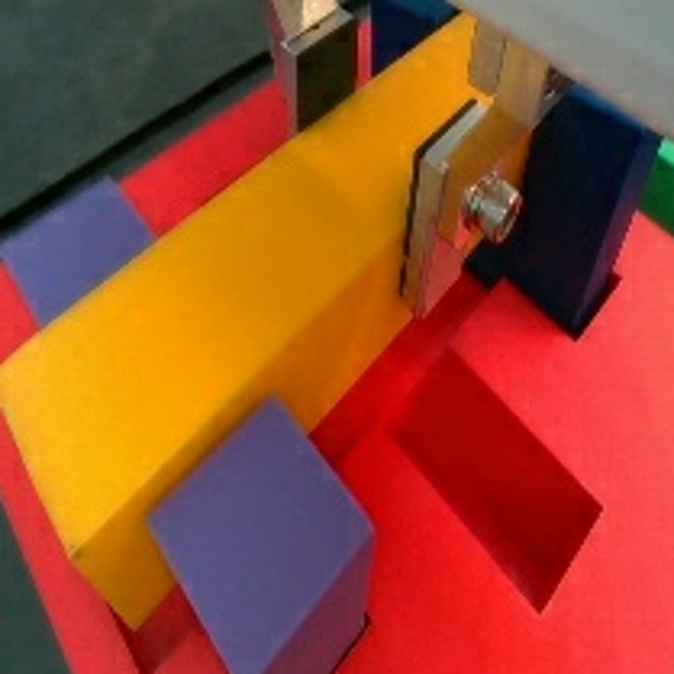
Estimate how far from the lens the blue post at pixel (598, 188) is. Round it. ~15 centimeters
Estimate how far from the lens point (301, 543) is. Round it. ~9 centimeters
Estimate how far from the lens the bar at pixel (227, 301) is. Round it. ~11 centimeters
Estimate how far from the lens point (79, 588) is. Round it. ~14 centimeters
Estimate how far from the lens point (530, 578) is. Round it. ~19 centimeters
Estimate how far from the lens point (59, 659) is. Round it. ~18 centimeters
